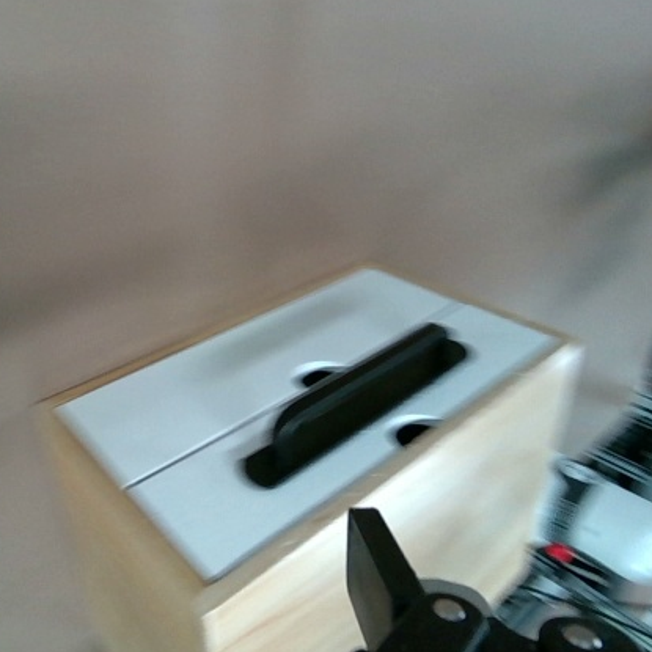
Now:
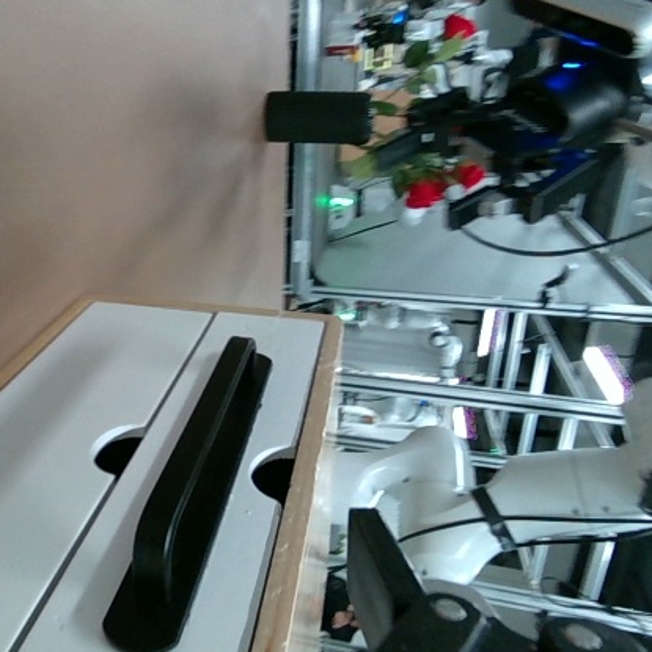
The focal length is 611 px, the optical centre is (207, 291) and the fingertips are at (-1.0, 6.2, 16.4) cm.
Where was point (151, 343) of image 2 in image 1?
[389, 311]
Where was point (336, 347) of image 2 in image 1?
[539, 363]
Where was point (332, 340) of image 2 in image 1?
[539, 355]
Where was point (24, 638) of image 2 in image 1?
[198, 451]
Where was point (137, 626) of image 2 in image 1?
[258, 470]
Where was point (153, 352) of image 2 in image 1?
[384, 318]
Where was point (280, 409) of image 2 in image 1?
[449, 390]
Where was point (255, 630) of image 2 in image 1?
[320, 506]
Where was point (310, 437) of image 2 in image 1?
[454, 418]
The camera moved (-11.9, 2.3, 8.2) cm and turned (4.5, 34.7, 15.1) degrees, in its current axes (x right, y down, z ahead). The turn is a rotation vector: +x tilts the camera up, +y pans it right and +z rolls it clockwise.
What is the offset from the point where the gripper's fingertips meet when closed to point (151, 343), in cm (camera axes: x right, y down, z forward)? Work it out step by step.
In image 1: (389, 311)
Lens distortion: small
Without the rotation = (389, 311) rotated by (-4.5, -34.7, -15.1) degrees = (17, 362)
Parallax in x = 17 - 151 = -134 px
Pixels from centre = 17 - 207 = -190 px
Depth = (focal length · move right - pixels from centre · move ahead) / parallax = (611 · (-11.9) - (-190) · 8.2) / (-134) = (-7270.9 - (-1558)) / (-134) = -5712.9 / (-134) = 42.6 cm
Right of the camera = (x - centre x) · depth / focal length = (151 - 207) · 42.6 / 611 = -3.9 cm
Down from the camera = (y - centre y) · depth / focal length = (343 - 291) · 42.6 / 611 = 3.6 cm
From the fingertips = (right, down, depth) - fingertips = (-3.9, 3.6, 42.6) - (-1.0, 6.2, 16.4) = (-2.9, -2.6, 26.2) cm
Is that point where the fingertips would close? no
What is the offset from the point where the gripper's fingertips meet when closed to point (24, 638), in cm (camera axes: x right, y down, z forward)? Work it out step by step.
In image 1: (198, 451)
Lens distortion: small
Without the rotation = (198, 451) rotated by (-4.5, -34.7, -15.1) degrees = (-164, 596)
Parallax in x = -164 - 24 = -188 px
Pixels from centre = -164 - 207 = -371 px
Depth = (focal length · move right - pixels from centre · move ahead) / parallax = (611 · (-11.9) - (-371) · 8.2) / (-188) = (-7270.9 - (-3042.2)) / (-188) = -4228.7 / (-188) = 22.5 cm
Right of the camera = (x - centre x) · depth / focal length = (24 - 207) · 22.5 / 611 = -6.7 cm
Down from the camera = (y - centre y) · depth / focal length = (638 - 291) · 22.5 / 611 = 12.8 cm
From the fingertips = (right, down, depth) - fingertips = (-6.7, 12.8, 22.5) - (-1.0, 6.2, 16.4) = (-5.7, 6.6, 6.1) cm
Is that point where the fingertips would close? no
